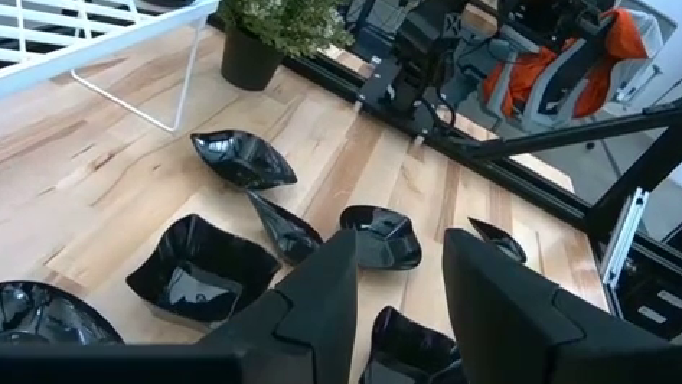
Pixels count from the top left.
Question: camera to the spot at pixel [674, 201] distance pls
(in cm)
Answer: 320.4 cm

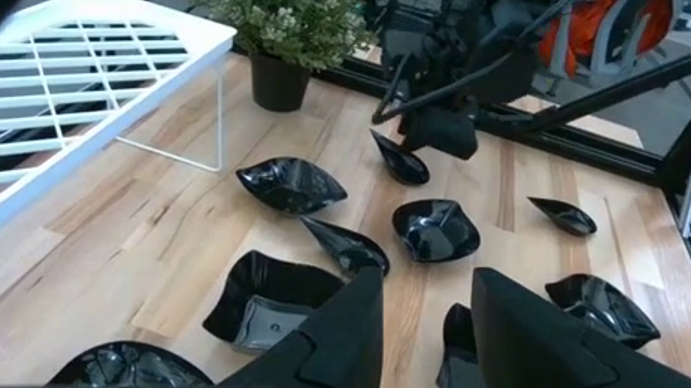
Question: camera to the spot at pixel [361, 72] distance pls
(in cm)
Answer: 75.4 cm

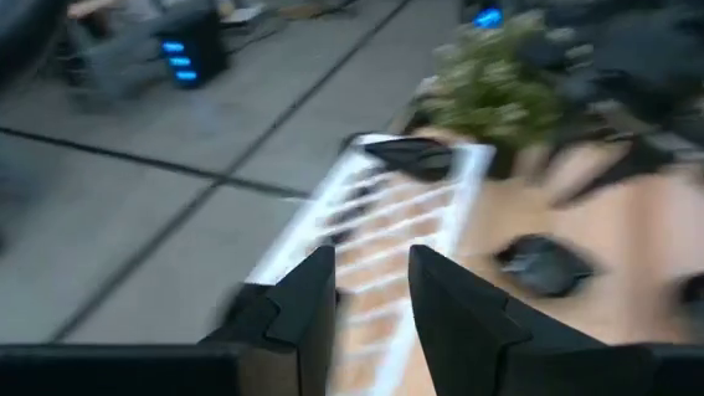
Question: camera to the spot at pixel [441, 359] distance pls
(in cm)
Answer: 8.4 cm

